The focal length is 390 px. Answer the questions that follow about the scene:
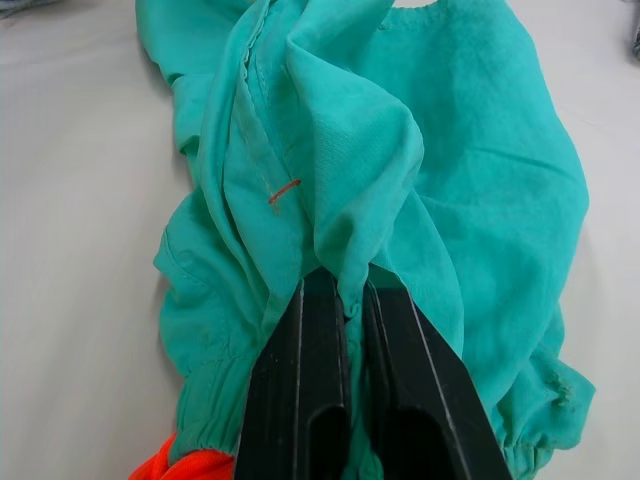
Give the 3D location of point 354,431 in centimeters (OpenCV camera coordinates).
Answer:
(0.6, 3.4, 6.7)

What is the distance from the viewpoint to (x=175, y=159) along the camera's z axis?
0.693ft

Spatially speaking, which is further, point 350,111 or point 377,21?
point 377,21

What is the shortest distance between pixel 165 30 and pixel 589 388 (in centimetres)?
26.4

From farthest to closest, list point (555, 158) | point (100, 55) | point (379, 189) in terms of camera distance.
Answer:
point (100, 55), point (555, 158), point (379, 189)

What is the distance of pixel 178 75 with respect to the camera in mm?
211

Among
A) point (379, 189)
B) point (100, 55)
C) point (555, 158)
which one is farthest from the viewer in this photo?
point (100, 55)

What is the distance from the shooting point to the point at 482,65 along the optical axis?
0.494 ft

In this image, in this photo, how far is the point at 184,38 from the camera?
22.5cm

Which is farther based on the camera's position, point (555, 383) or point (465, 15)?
point (465, 15)

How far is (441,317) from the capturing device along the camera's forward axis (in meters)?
0.10

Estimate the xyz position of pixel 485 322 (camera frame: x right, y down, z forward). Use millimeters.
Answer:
(47, 24, 109)

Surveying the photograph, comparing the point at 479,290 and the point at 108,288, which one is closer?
the point at 479,290

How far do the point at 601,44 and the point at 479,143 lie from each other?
0.27 meters

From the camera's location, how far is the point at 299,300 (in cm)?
7.3

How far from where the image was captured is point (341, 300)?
0.07 metres

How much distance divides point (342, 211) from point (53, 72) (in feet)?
0.93

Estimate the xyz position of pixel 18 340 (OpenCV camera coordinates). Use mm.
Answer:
(-114, 39, 145)

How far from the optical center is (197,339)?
120mm

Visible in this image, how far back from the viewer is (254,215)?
0.392 ft

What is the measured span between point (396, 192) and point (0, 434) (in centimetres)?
14.6

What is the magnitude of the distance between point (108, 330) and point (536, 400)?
0.15m
